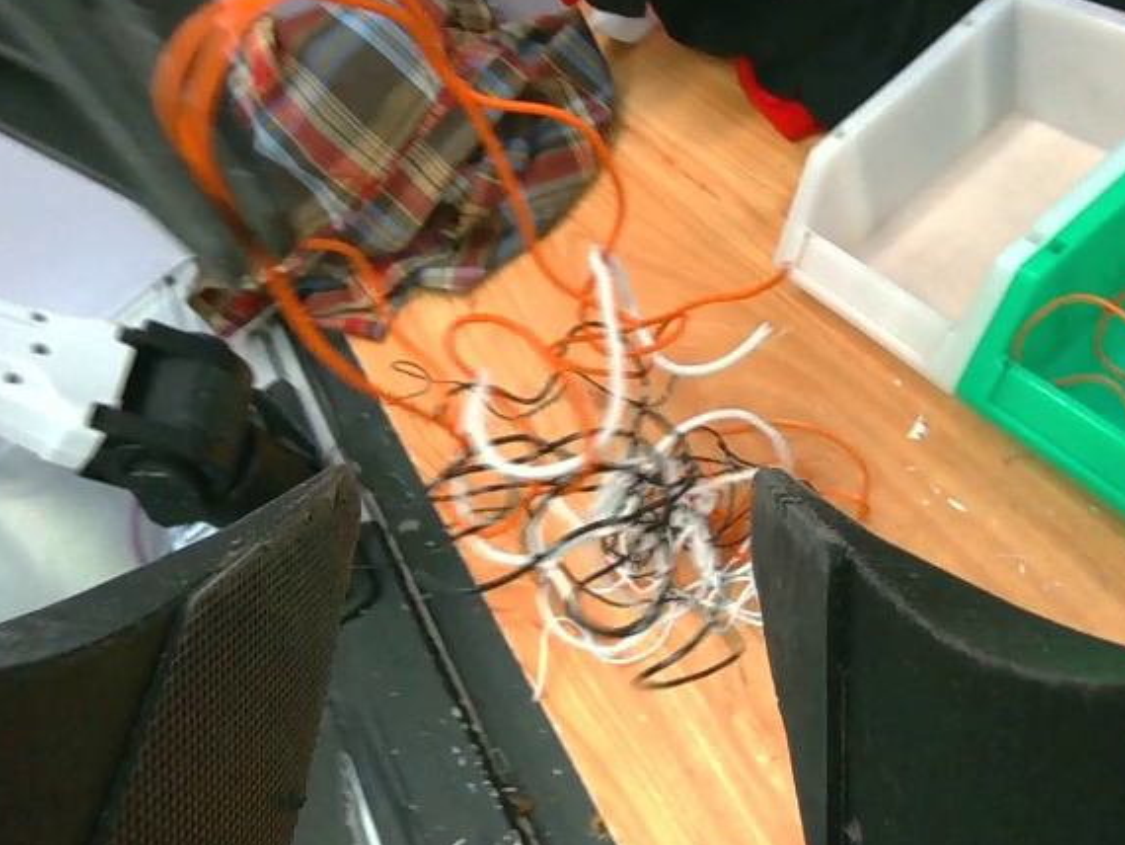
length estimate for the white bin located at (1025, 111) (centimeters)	18.6
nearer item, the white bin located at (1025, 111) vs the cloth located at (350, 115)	white bin
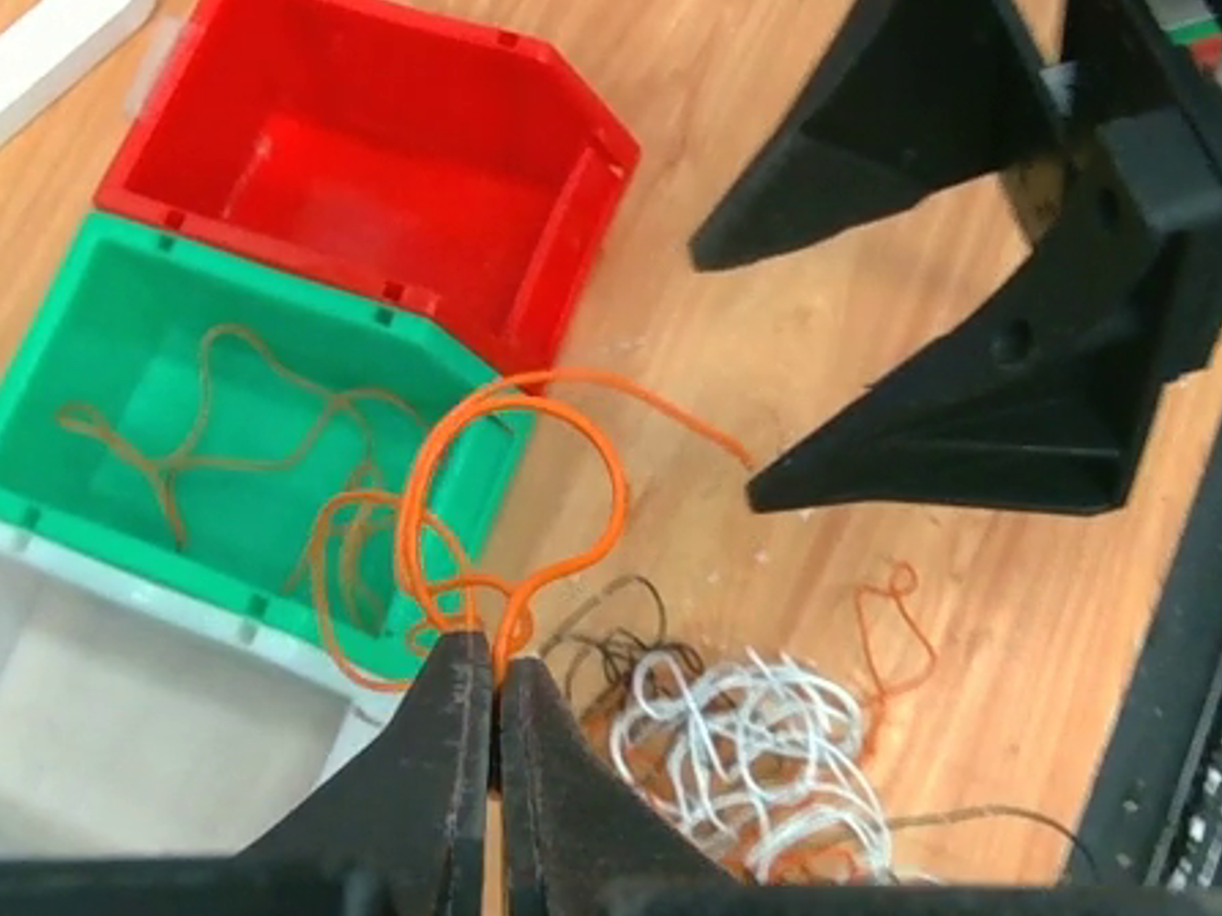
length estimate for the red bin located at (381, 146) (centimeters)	18.3
